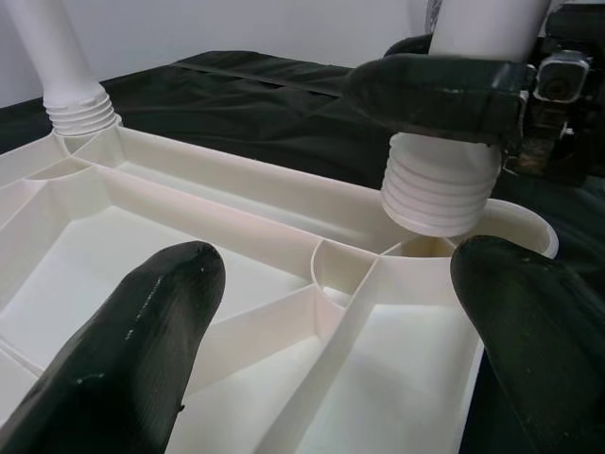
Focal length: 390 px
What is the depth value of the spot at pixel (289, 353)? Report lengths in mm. about 172 mm
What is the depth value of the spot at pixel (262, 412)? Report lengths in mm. about 150 mm
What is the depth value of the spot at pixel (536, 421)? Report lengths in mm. about 70 mm
